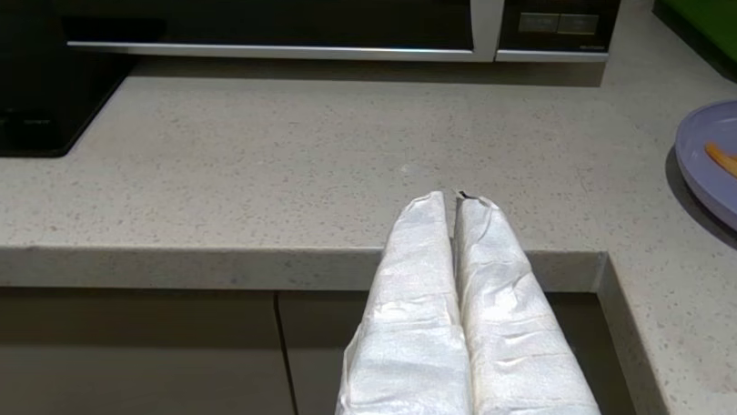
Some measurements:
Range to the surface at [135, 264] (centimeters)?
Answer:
Approx. 37.3 cm.
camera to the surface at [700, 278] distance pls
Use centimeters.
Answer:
Approx. 33.3 cm.
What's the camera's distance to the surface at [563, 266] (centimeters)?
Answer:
Approx. 36.2 cm.
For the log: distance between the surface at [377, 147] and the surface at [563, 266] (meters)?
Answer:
Approx. 0.161 m.
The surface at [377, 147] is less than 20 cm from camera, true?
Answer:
No.
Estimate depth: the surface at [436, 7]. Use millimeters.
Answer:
Approx. 484 mm.
